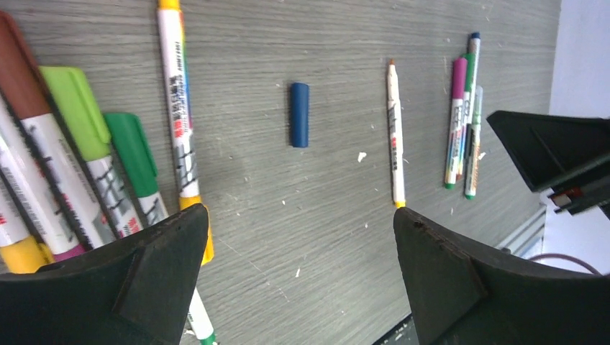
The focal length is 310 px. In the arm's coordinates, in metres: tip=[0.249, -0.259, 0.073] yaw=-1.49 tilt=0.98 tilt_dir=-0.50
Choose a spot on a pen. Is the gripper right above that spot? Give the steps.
Pen: at (66, 79)
Going straight down, the gripper lands at: (241, 195)
Error right in the picture ≈ -0.085 m
Error up in the picture ≈ 0.059 m
Picture right, in the arm's axes = (cos(yaw), sin(yaw)) = (cos(-1.49), sin(-1.49)) = (0.081, -0.997)
Picture up, in the arm's axes = (-sin(yaw), cos(yaw)) = (0.997, 0.081)
Move = error right × picture right + error up × picture up = -0.085 × (0.081, -0.997) + 0.059 × (0.997, 0.081) = (0.052, 0.090) m
New position = tip + move = (0.249, -0.259) + (0.052, 0.090) = (0.301, -0.169) m
Length of the move = √(0.052² + 0.090²) = 0.104 m
Lined up (within 0.02 m)? 0.104 ≥ 0.02, so no
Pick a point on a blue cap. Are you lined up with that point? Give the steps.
Blue cap: at (299, 89)
Going straight down, the gripper lands at: (241, 195)
Error right in the picture ≈ 0.036 m
Error up in the picture ≈ 0.067 m
Picture right, in the arm's axes = (cos(yaw), sin(yaw)) = (cos(-1.49), sin(-1.49)) = (0.081, -0.997)
Picture up, in the arm's axes = (-sin(yaw), cos(yaw)) = (0.997, 0.081)
Move = error right × picture right + error up × picture up = 0.036 × (0.081, -0.997) + 0.067 × (0.997, 0.081) = (0.070, -0.030) m
New position = tip + move = (0.249, -0.259) + (0.070, -0.030) = (0.319, -0.289) m
Length of the move = √(0.070² + (-0.030)²) = 0.076 m
Lined up (within 0.02 m)? 0.076 ≥ 0.02, so no
